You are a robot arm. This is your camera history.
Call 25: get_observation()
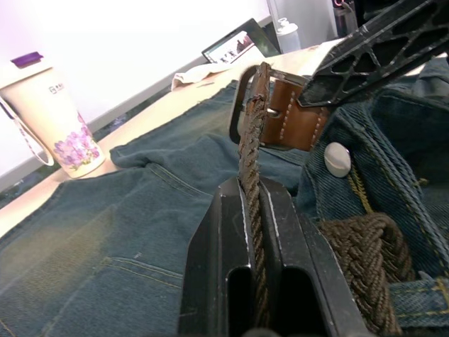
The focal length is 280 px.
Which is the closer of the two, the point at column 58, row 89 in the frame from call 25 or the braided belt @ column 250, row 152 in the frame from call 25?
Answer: The braided belt @ column 250, row 152 in the frame from call 25
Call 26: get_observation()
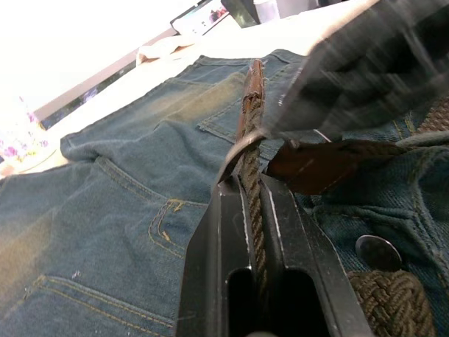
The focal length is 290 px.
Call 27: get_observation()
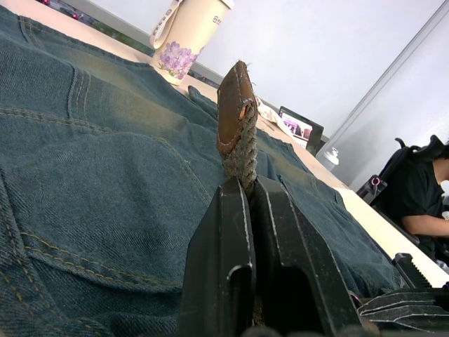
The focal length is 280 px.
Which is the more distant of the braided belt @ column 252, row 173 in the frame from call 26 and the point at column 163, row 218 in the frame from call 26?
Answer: The point at column 163, row 218 in the frame from call 26
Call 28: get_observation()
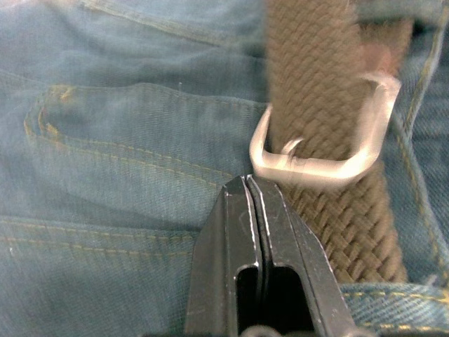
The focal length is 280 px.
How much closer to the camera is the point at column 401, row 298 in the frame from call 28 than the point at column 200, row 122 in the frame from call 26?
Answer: 8.9 in
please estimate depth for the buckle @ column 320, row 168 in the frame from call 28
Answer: 3.3 in
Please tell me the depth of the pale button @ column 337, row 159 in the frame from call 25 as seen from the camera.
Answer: 5.2 in
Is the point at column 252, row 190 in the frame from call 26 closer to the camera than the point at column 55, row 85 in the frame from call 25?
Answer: Yes
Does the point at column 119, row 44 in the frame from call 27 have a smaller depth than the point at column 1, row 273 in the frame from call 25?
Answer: No
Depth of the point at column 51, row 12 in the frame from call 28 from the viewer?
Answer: 7.7 in
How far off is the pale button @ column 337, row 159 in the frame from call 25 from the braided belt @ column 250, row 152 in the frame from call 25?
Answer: 2.5 in
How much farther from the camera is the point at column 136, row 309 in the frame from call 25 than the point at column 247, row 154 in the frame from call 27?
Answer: 3.6 in
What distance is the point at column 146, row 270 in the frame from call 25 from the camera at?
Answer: 8.1 in
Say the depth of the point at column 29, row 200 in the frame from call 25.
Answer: 16.6 in
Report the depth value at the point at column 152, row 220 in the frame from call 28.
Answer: 3.7 in
